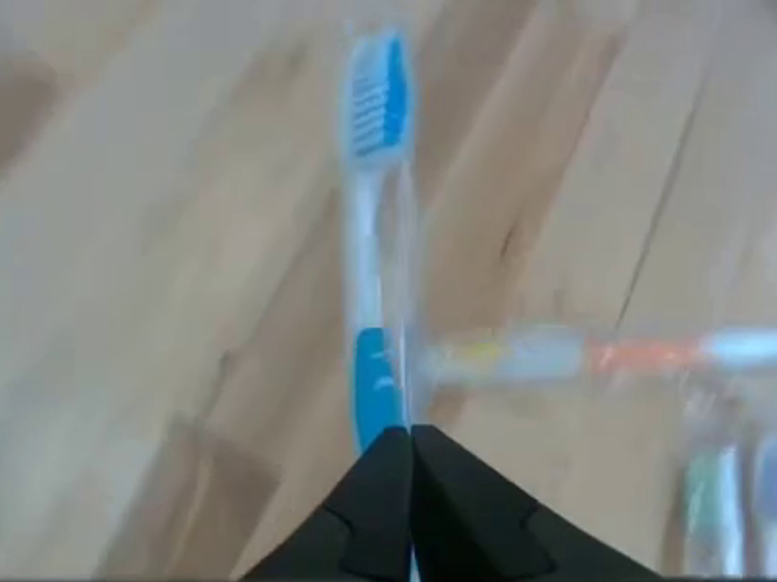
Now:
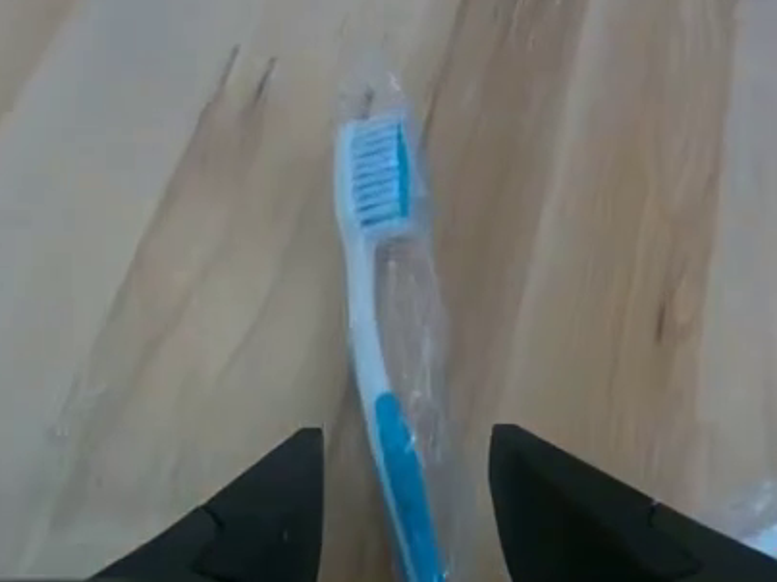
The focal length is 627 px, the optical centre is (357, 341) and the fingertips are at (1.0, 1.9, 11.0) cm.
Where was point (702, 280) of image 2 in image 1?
[541, 219]
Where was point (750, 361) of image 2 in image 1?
[556, 267]
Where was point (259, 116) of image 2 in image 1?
[295, 63]
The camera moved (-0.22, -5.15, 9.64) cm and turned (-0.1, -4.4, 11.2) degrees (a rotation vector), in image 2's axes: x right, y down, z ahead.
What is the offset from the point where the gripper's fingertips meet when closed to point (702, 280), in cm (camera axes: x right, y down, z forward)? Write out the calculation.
Same point in image 1: (541, 219)
Lens distortion: small
Without the rotation = (541, 219) rotated by (0.1, 4.4, -11.2) degrees = (566, 176)
Parallax in x = 566 - 702 = -136 px
Pixels from centre = 566 - 357 = 209 px
Depth = (focal length × move right - pixels from centre × move ahead) / parallax = (627 × (-0.22) - 209 × 9.64) / (-136) = (-137.94 - 2014.76) / (-136) = -2152.7 / (-136) = 15.8 cm
Right of the camera = (x - centre x) × depth / focal length = (702 - 357) × 15.8 / 627 = 8.7 cm
Down from the camera = (y - centre y) × depth / focal length = (280 - 341) × 15.8 / 627 = -1.5 cm
From the fingertips = (right, down, depth) - fingertips = (8.7, -1.5, 15.8) - (1.0, 1.9, 11.0) = (7.7, -3.4, 4.8) cm
Between the fingers? no
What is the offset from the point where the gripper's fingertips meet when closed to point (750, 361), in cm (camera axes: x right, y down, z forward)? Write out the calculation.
Same point in image 1: (556, 267)
Lens distortion: small
Without the rotation = (556, 267) rotated by (0.1, 4.4, -11.2) degrees = (591, 221)
Parallax in x = 591 - 750 = -159 px
Pixels from centre = 591 - 357 = 234 px
Depth = (focal length × move right - pixels from centre × move ahead) / parallax = (627 × (-0.22) - 234 × 9.64) / (-159) = (-137.94 - 2255.76) / (-159) = -2393.7 / (-159) = 15.1 cm
Right of the camera = (x - centre x) × depth / focal length = (750 - 357) × 15.1 / 627 = 9.5 cm
Down from the camera = (y - centre y) × depth / focal length = (361 - 341) × 15.1 / 627 = 0.5 cm
From the fingertips = (right, down, depth) - fingertips = (9.5, 0.5, 15.1) - (1.0, 1.9, 11.0) = (8.5, -1.4, 4.1) cm
Between the fingers? no
